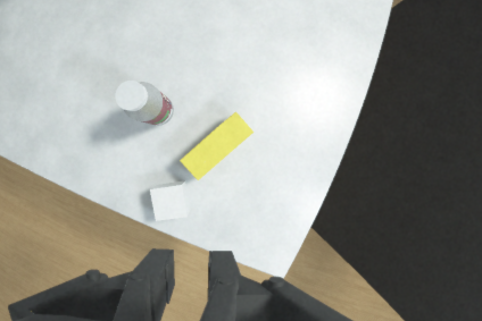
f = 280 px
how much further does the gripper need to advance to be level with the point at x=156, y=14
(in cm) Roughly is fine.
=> 30 centimetres
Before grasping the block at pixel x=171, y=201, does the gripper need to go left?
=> yes
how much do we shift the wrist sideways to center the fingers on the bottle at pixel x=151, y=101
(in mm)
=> 59 millimetres to the left
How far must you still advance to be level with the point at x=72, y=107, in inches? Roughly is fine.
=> 12 inches
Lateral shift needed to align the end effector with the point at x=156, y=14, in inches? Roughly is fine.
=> 3 inches to the left
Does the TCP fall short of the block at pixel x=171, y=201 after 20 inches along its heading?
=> no
